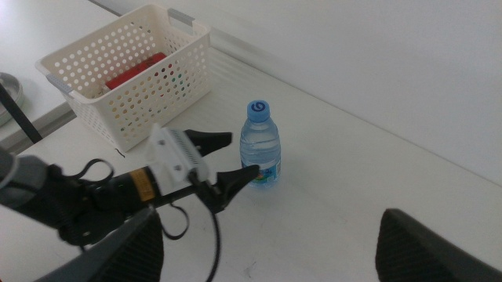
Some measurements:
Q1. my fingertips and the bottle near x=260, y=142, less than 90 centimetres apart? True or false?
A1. true

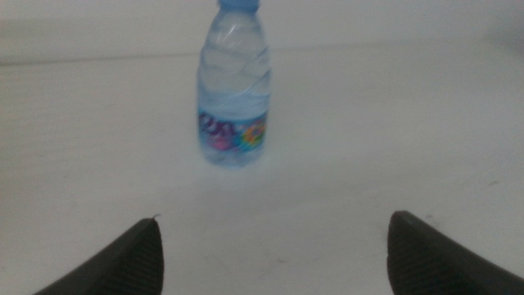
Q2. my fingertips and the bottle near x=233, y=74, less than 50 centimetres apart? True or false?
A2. true

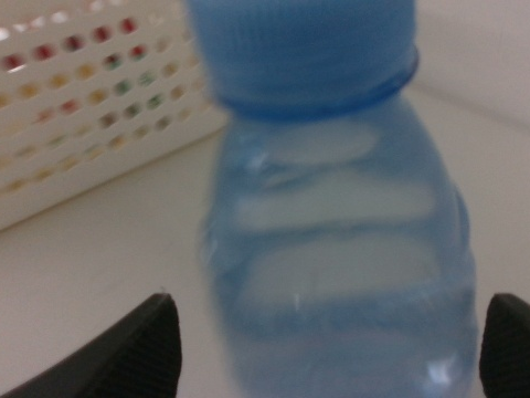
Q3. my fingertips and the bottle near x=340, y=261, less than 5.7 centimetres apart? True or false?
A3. false

